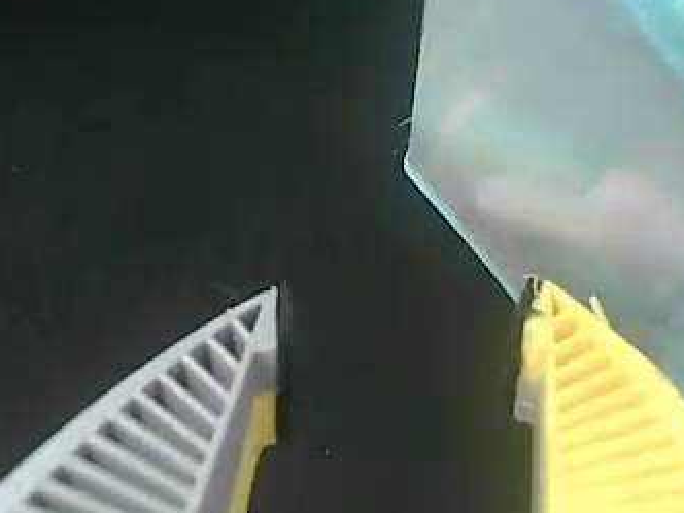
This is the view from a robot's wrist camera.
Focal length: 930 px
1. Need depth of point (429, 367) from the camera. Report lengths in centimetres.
30.6 centimetres.
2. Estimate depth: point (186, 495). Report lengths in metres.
0.097 metres.
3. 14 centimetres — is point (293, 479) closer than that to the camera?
No.
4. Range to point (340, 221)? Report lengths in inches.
12.6 inches.
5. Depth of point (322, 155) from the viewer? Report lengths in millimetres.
326 millimetres.
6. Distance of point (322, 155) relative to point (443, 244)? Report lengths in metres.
0.053 metres.
